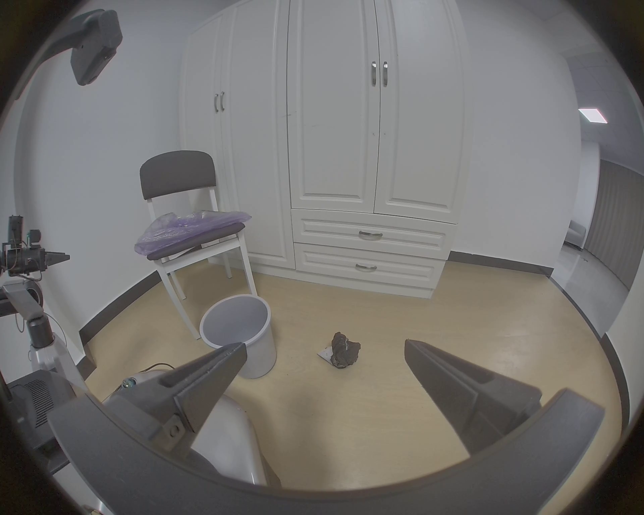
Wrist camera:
distance camera to the point at column 431, row 309 ... 813 mm
the point at column 288, row 135 z-depth ... 675 mm
line length the point at column 268, row 228 to the point at column 265, row 230 ... 21 mm
Euclidean distance the point at column 288, row 135 to the point at column 394, row 254 ... 745 mm
direct distance the point at column 431, row 309–the point at column 417, row 131 ... 847 mm
the point at column 270, row 346 range from camera ... 524 mm
the point at column 417, row 131 camera distance ... 541 mm
